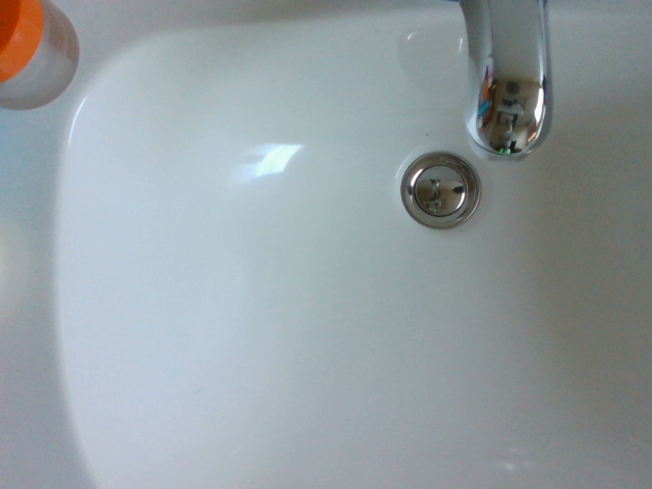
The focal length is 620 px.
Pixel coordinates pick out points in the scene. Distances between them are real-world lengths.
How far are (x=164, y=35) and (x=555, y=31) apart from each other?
0.20 metres

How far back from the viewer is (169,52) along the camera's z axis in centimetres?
31.3

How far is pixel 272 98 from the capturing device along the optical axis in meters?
0.33

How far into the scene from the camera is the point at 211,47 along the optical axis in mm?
318

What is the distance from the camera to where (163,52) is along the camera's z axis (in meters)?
0.31

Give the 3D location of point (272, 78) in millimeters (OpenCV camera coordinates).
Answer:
(-29, -84, 327)

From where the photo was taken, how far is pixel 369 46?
12.47 inches

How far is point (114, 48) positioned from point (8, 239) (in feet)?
0.37

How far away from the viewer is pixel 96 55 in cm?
31.1

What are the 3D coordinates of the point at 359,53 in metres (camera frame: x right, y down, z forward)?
(0.016, -0.095, 0.319)

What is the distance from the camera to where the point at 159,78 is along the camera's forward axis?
0.32 m

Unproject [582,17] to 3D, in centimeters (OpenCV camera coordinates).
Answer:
(12.4, -10.7, 30.3)

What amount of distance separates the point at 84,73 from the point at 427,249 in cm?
20.3

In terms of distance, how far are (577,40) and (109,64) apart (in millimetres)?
234

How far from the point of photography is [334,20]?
313 mm

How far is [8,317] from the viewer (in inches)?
12.62
